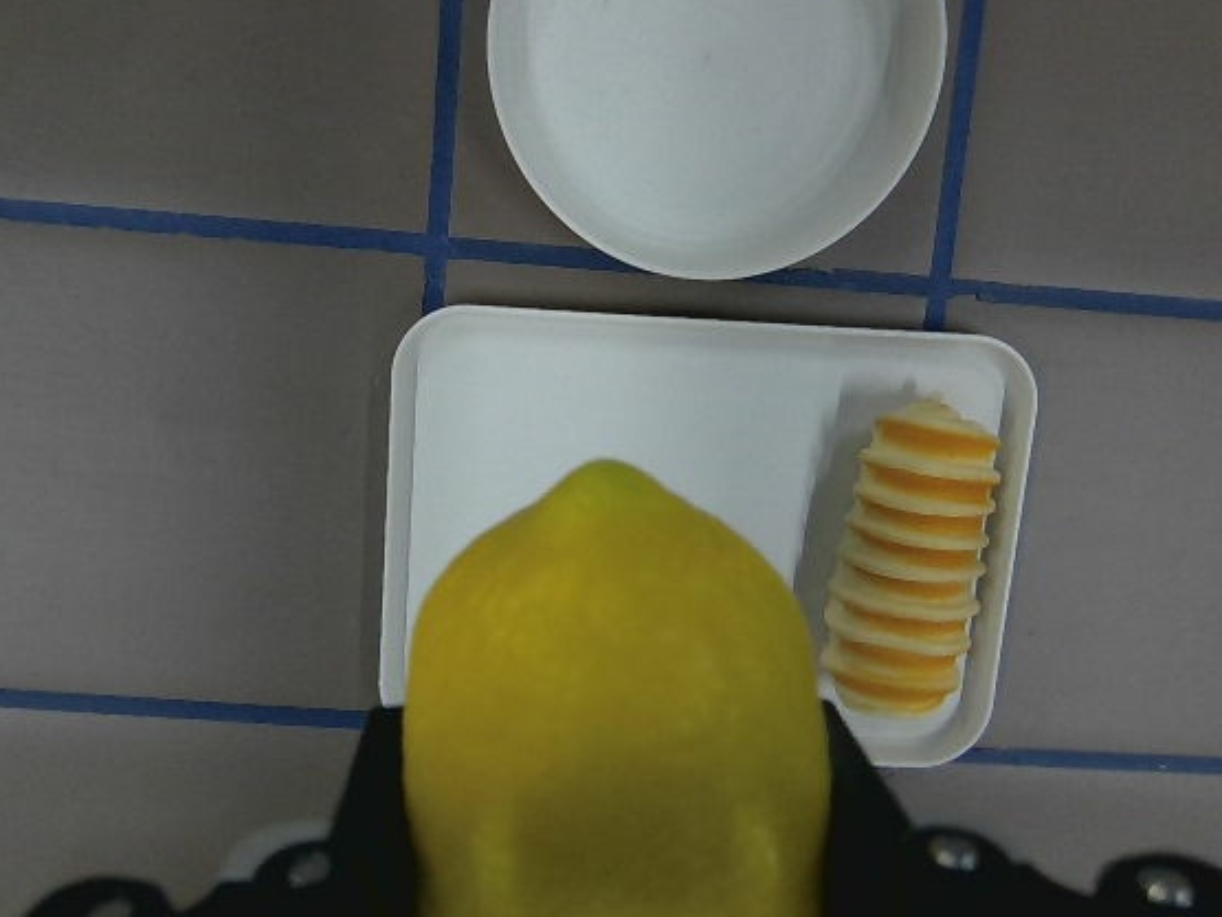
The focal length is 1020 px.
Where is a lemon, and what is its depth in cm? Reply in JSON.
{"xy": [614, 742], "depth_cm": 12.2}
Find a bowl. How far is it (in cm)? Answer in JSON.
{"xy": [721, 31], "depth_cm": 45.6}
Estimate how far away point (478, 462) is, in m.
0.490
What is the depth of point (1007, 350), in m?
0.480
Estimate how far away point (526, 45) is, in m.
0.449
